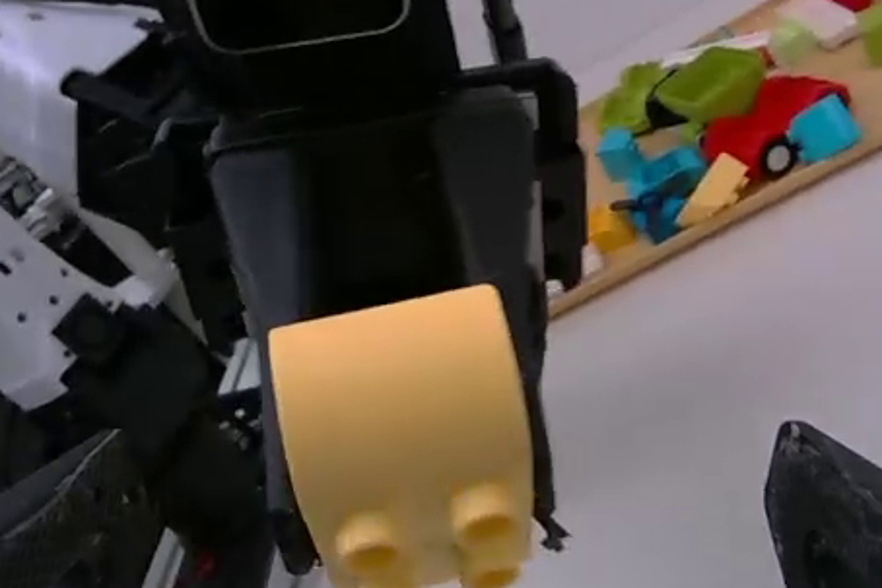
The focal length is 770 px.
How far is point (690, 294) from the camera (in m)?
0.48
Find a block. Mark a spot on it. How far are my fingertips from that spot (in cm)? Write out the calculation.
Where the fingertips would meet: at (456, 468), depth: about 9.5 cm
Block: at (405, 433), depth: about 10.1 cm
Ahead = object depth - fingertip depth = 10.1 - 9.5 = 0.6 cm
Right of the fingertips: about -0.7 cm
Down from the fingertips: about -0.2 cm
Distance = sqrt(ahead^2 + right^2 + down^2) = sqrt(0.6^2 + (-0.7)^2 + (-0.2)^2) = 0.9 cm
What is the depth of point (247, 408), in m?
0.54
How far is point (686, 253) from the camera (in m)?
0.51
